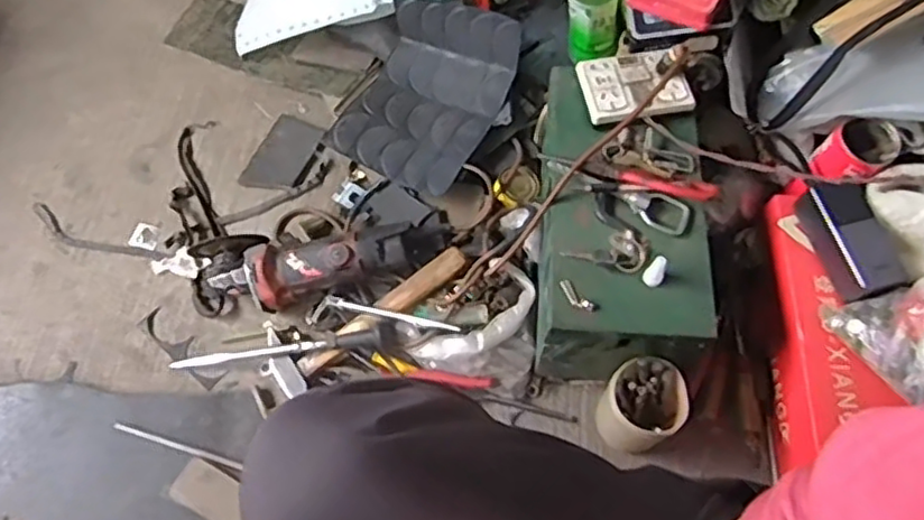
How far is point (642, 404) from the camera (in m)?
0.746
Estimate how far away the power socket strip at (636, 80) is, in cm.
82.6
